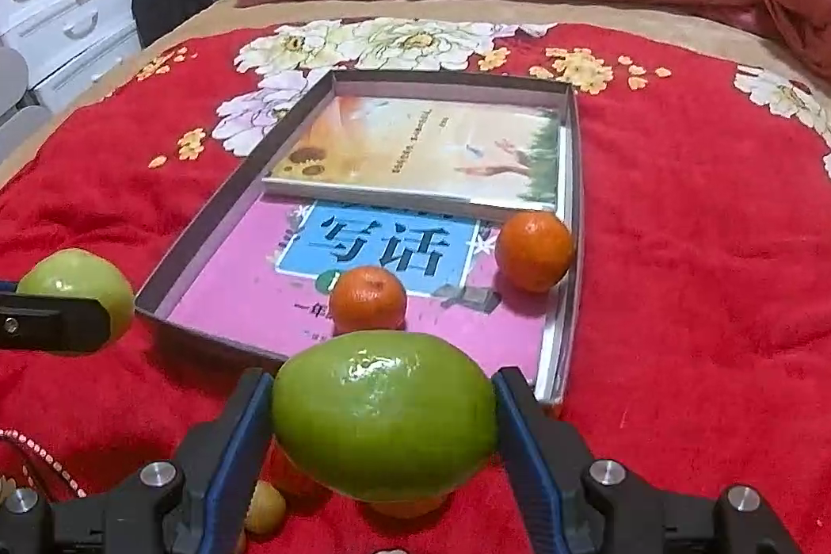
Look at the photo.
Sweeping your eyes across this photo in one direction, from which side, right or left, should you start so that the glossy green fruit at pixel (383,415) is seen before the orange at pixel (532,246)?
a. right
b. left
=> b
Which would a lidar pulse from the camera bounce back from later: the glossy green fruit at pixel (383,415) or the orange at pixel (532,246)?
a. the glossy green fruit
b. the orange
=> b
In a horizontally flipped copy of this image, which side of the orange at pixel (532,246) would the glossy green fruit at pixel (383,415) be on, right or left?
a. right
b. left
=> a
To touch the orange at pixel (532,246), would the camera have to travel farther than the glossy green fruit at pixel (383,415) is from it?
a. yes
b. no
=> a
